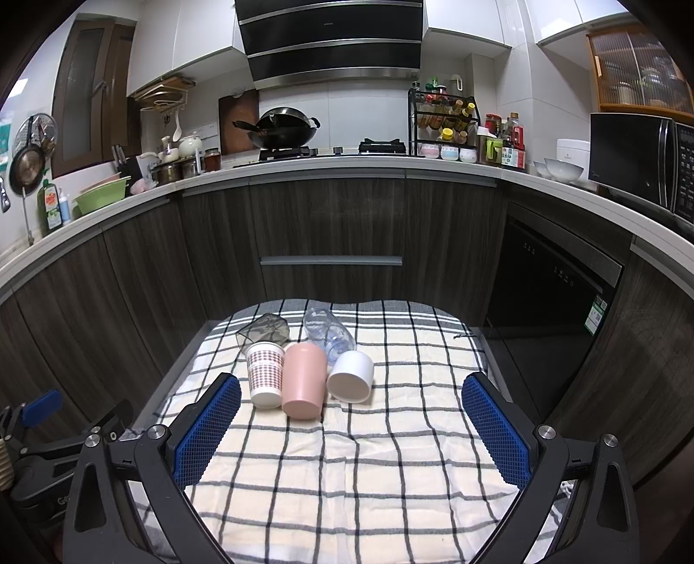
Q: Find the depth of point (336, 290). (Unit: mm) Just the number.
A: 1138
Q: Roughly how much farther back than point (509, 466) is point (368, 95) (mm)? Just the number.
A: 1094
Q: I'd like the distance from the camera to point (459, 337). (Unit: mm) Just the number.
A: 533
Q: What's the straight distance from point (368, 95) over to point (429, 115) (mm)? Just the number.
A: 373
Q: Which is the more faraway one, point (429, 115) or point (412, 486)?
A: point (429, 115)
